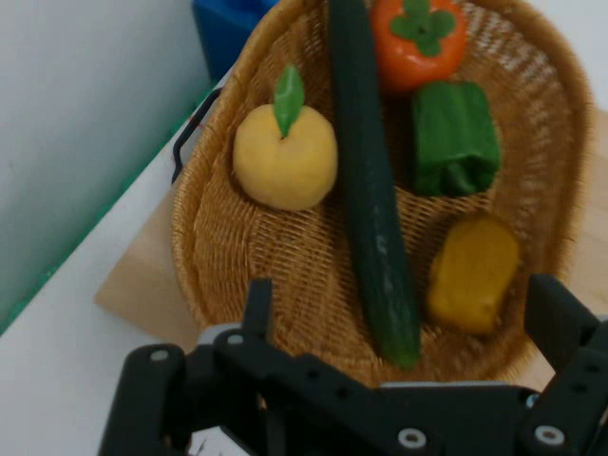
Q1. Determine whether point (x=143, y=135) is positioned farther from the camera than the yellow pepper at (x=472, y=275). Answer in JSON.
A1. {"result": true}

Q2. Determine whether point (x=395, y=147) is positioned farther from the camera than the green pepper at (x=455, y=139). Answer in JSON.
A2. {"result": true}

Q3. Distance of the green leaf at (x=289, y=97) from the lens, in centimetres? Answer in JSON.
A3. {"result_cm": 41.7}

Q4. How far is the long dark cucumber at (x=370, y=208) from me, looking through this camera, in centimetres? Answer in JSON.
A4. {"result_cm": 39.9}

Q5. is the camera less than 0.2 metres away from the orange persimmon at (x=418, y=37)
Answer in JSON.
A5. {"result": false}

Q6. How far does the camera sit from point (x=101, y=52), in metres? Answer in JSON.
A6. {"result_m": 0.595}

